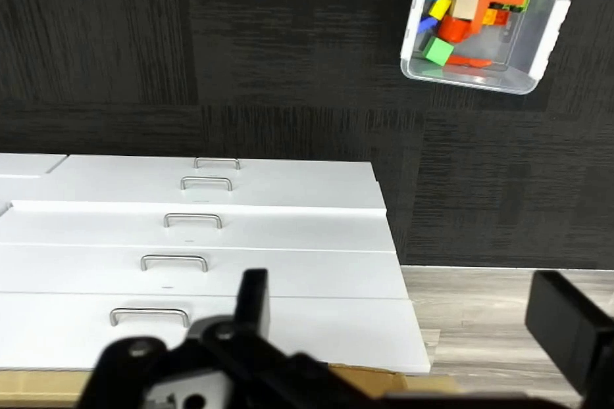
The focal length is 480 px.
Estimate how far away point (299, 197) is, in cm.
105.1
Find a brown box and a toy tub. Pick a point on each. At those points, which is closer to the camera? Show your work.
Brown box: at (370, 377), depth ~ 49.7 cm
Toy tub: at (497, 72), depth ~ 120.6 cm
Depths: 49.7 < 120.6
Closer to the camera: brown box
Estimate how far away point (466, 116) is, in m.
1.305
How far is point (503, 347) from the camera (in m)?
1.739
